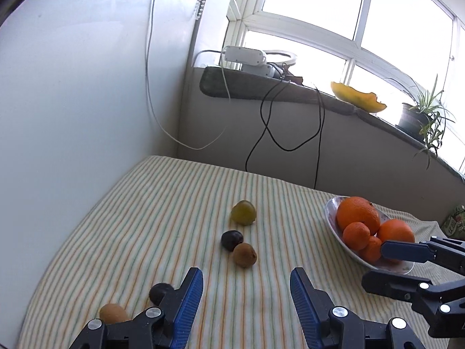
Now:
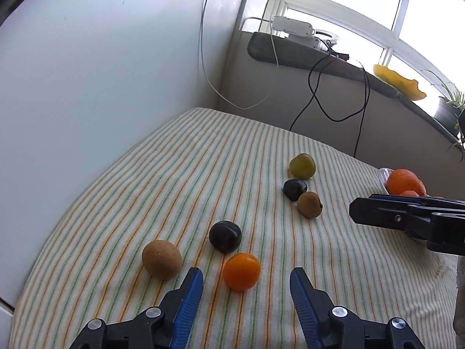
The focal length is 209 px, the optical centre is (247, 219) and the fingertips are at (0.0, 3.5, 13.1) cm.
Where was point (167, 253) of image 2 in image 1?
[114, 316]
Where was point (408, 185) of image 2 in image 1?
[358, 215]
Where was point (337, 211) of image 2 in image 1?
[277, 254]
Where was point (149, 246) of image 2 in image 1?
[102, 309]
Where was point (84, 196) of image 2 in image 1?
[54, 263]
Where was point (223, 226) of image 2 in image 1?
[159, 288]
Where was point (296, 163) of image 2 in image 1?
[236, 212]
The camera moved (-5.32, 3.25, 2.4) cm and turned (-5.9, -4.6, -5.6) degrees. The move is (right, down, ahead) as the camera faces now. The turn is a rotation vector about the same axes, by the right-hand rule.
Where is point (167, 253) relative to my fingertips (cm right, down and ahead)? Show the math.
Match in image 1: (114, 316)
Lens distortion: too large to triangulate
Estimated depth ≈ 12.4 cm
Right of the camera ≈ -5.1 cm
Down from the camera ≈ 2.2 cm
Offset = (right, down, depth) − fingertips = (-5.1, 2.2, 12.4) − (0.0, 3.5, 13.1) = (-5.1, -1.3, -0.7) cm
Between the fingers? no
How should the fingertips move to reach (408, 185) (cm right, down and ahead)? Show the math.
Match in image 1: (358, 215)
Lens distortion: too large to triangulate
Estimated depth ≈ 23.3 cm
Right of the camera ≈ 23.5 cm
Down from the camera ≈ -4.9 cm
Offset = (right, down, depth) − fingertips = (23.5, -4.9, 23.3) − (0.0, 3.5, 13.1) = (23.5, -8.4, 10.2) cm
Between the fingers? no
